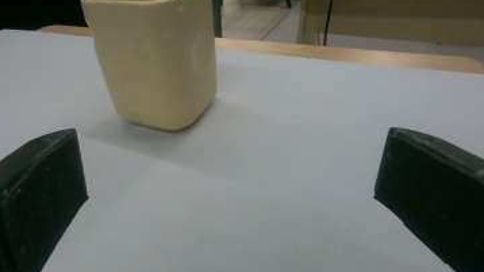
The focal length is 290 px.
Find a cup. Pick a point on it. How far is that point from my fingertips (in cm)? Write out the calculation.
Where the fingertips would meet: pixel (232, 168), depth ≈ 11.2 cm
Cup: pixel (149, 19), depth ≈ 19.9 cm
Ahead = object depth - fingertip depth = 19.9 - 11.2 = 8.7 cm
Right of the fingertips ≈ -4.9 cm
Down from the fingertips ≈ -9.5 cm
Straight-line distance = √(ahead² + right² + down²) = √(8.7² + (-4.9)² + (-9.5)²) = 13.8 cm
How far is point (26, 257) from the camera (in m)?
0.06
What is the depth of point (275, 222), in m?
0.18
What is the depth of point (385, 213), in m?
0.18
